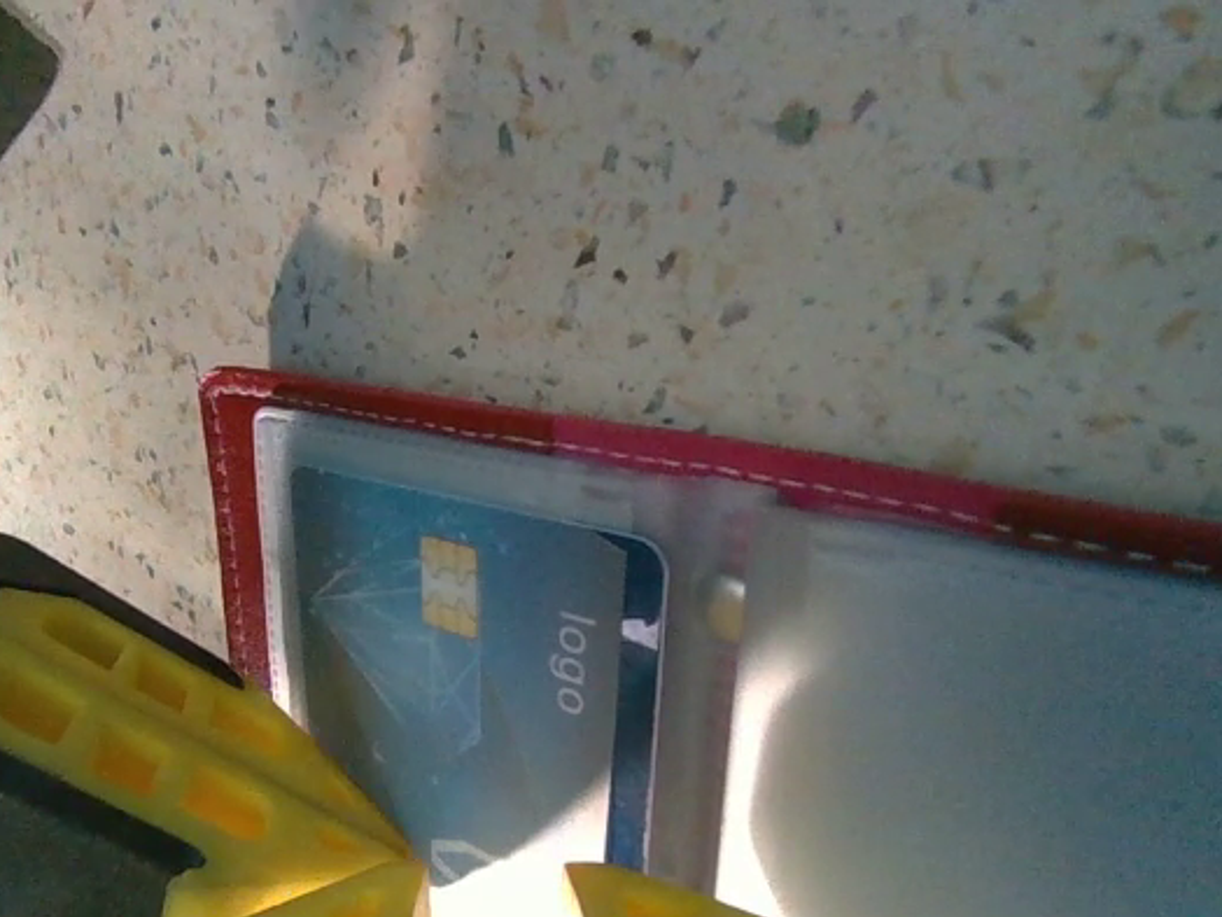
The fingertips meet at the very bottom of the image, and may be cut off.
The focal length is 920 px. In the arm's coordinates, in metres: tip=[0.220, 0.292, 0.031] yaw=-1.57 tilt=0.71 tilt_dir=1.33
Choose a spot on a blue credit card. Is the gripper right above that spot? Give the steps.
Blue credit card: pixel (479, 677)
Spot straight below the gripper: (584, 837)
Offset right in the image ≈ -0.015 m
Offset up in the image ≈ 0.016 m
Image right, in the arm's axes = (cos(yaw), sin(yaw)) = (cos(-1.57), sin(-1.57)) = (0.001, -1.000)
Image up, in the arm's axes = (-sin(yaw), cos(yaw)) = (1.000, 0.001)
Move = offset right × image right + offset up × image up = -0.015 × (0.001, -1.000) + 0.016 × (1.000, 0.001) = (0.016, 0.015) m
New position = tip + move = (0.220, 0.292) + (0.016, 0.015) = (0.236, 0.307) m
Length of the move = √(0.016² + 0.015²) = 0.022 m
Lined up (within 0.02 m)? 0.022 ≥ 0.02, so no
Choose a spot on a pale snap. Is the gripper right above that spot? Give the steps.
Pale snap: pixel (728, 612)
Spot straight below the gripper: (584, 837)
Offset right in the image ≈ 0.015 m
Offset up in the image ≈ 0.030 m
Image right, in the arm's axes = (cos(yaw), sin(yaw)) = (cos(-1.57), sin(-1.57)) = (0.001, -1.000)
Image up, in the arm's axes = (-sin(yaw), cos(yaw)) = (1.000, 0.001)
Move = offset right × image right + offset up × image up = 0.015 × (0.001, -1.000) + 0.030 × (1.000, 0.001) = (0.030, -0.015) m
New position = tip + move = (0.220, 0.292) + (0.030, -0.015) = (0.250, 0.277) m
Length of the move = √(0.030² + (-0.015)²) = 0.034 m
Lined up (within 0.02 m)? 0.034 ≥ 0.02, so no
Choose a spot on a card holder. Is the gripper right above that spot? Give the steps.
Card holder: pixel (968, 747)
Spot straight below the gripper: (584, 837)
Offset right in the image ≈ 0.037 m
Offset up in the image ≈ 0.023 m
Image right, in the arm's axes = (cos(yaw), sin(yaw)) = (cos(-1.57), sin(-1.57)) = (0.001, -1.000)
Image up, in the arm's axes = (-sin(yaw), cos(yaw)) = (1.000, 0.001)
Move = offset right × image right + offset up × image up = 0.037 × (0.001, -1.000) + 0.023 × (1.000, 0.001) = (0.023, -0.037) m
New position = tip + move = (0.220, 0.292) + (0.023, -0.037) = (0.243, 0.255) m
Length of the move = √(0.023² + (-0.037)²) = 0.044 m
Lined up (within 0.02 m)? 0.044 ≥ 0.02, so no
